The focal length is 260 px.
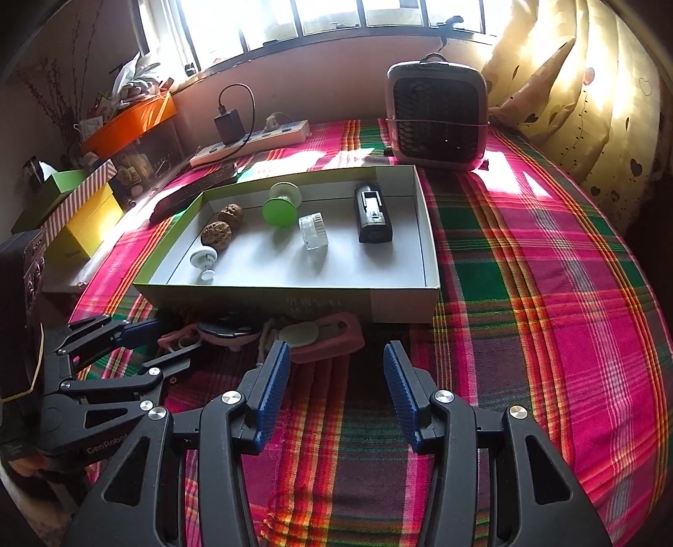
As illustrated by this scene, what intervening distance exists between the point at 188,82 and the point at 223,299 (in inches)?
27.10

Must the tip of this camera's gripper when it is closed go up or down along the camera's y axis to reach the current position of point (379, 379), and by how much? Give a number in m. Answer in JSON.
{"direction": "down", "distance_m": 0.019}

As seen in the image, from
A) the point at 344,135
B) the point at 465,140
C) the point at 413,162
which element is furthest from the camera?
the point at 344,135

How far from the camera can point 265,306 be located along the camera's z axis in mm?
163

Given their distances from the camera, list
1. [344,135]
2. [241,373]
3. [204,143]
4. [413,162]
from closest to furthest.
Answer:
[241,373], [413,162], [344,135], [204,143]

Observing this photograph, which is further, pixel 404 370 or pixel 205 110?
pixel 205 110

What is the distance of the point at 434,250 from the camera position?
14.5 centimetres

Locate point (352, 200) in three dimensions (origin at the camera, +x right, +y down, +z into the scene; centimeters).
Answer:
(1.8, -8.3, 25.2)

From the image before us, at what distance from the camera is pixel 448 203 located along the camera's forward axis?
0.760ft

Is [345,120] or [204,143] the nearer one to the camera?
[345,120]

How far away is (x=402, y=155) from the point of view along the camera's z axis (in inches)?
10.74

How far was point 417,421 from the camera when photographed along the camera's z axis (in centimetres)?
7.0

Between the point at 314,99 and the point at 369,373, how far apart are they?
1.910 ft

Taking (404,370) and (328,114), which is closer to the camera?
(404,370)

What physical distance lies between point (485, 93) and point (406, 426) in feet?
0.993

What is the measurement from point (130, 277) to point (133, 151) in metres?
0.405

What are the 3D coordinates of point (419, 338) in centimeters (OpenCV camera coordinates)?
(5.2, 3.4, 15.1)

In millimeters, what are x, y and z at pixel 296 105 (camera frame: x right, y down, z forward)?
(-88, -411, 497)

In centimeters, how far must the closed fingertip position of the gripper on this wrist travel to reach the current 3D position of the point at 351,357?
2.5

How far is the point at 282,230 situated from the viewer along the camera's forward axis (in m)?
0.241

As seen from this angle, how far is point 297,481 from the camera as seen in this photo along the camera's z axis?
106 mm

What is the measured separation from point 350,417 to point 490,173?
0.313 meters

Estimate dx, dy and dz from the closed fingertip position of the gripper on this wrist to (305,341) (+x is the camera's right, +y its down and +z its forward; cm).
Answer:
(-1.7, -0.4, 0.9)

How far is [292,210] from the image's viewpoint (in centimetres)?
22.7

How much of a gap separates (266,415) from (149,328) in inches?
5.66

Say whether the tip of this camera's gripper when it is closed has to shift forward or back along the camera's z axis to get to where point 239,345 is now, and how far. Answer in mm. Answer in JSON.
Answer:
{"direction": "forward", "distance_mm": 24}

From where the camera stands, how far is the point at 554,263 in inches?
6.40
